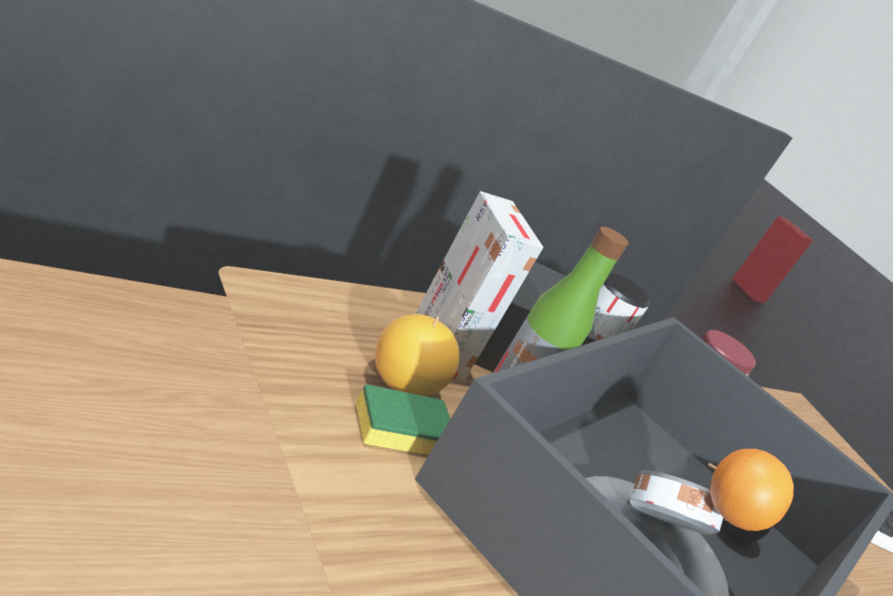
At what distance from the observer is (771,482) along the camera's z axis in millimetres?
691

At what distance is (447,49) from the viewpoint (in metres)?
1.090

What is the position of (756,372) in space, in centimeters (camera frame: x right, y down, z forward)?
(113.0, 26.9, 297.3)

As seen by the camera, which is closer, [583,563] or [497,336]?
[583,563]

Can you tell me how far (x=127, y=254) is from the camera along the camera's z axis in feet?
3.670

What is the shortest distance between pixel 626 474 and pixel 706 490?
0.137m

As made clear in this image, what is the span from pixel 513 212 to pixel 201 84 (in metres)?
0.443

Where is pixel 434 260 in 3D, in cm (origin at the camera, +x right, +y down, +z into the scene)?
(-1.9, -6.0, 130.4)

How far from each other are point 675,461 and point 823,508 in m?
0.160

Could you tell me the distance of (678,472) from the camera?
925 mm

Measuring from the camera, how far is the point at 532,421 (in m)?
0.821

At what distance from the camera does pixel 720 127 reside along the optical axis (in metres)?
1.331

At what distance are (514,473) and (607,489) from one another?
19.7 cm

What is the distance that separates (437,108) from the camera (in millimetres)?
1139

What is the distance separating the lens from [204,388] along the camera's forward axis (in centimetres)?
69.7

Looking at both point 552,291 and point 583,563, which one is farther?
point 552,291

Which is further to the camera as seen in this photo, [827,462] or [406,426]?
[827,462]

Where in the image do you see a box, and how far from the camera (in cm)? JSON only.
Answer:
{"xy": [481, 275], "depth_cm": 81.8}

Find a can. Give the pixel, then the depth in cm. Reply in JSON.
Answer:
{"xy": [675, 502], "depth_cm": 74.0}
